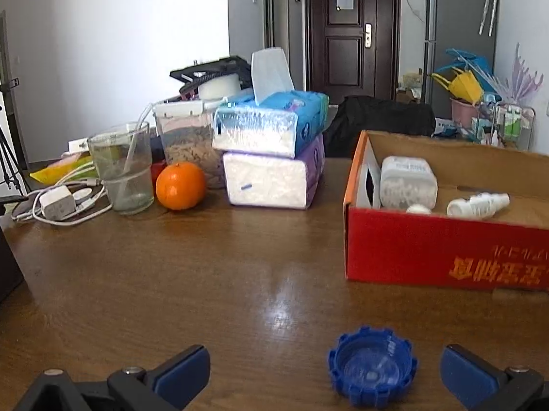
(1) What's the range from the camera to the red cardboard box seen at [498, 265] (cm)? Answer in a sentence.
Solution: The red cardboard box seen at [498, 265] appears at a camera distance of 27.7 cm.
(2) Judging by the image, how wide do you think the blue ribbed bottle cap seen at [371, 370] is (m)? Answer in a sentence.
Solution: The blue ribbed bottle cap seen at [371, 370] has a width of 0.054 m.
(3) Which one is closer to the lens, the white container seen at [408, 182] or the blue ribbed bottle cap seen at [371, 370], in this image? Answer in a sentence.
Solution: Of the white container seen at [408, 182] and the blue ribbed bottle cap seen at [371, 370], the lower depth value goes to the blue ribbed bottle cap.
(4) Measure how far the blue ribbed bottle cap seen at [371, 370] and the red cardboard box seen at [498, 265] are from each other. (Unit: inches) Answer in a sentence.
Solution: The direct distance between the blue ribbed bottle cap seen at [371, 370] and the red cardboard box seen at [498, 265] works out to 5.6 in.
